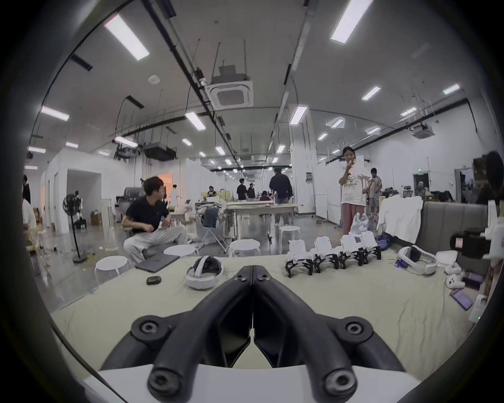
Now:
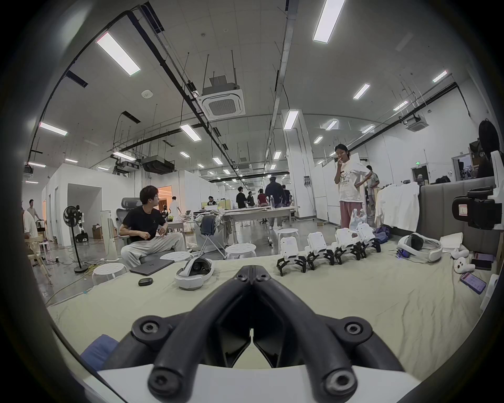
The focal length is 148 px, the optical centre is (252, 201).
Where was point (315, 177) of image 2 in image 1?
[317, 174]
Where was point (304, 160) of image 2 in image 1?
[307, 156]
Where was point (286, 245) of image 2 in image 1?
[295, 248]
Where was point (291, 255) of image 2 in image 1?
[300, 258]
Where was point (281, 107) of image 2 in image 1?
[289, 101]
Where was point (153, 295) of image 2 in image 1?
[164, 296]
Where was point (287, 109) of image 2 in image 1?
[295, 104]
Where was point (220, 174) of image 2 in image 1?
[221, 164]
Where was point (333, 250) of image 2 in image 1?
[338, 255]
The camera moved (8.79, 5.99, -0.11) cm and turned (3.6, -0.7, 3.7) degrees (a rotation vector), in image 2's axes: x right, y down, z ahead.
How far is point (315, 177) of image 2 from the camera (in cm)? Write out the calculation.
Match in image 1: (317, 174)
Lens distortion: too large to triangulate
Estimated depth ≈ 530.1 cm
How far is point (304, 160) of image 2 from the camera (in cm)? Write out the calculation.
Match in image 1: (307, 156)
Lens distortion: small
Without the rotation = (307, 156) rotated by (-3.6, 0.7, -3.7) degrees = (305, 162)
Parallax in y = 162 - 160 = 2 px, too small to triangulate
Estimated depth ≈ 606.3 cm
